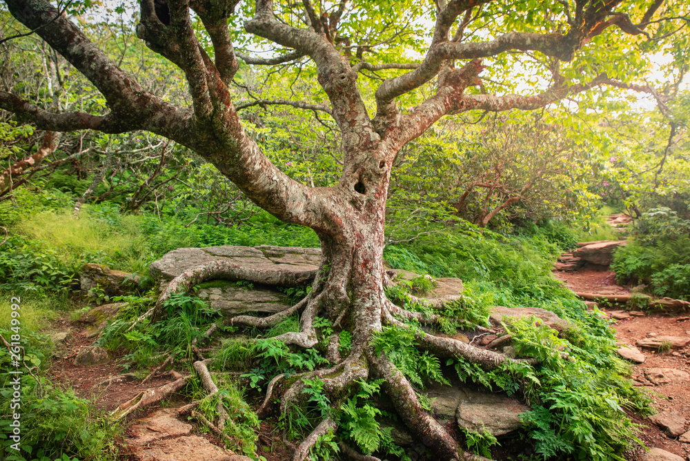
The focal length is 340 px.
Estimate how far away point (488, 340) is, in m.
4.855
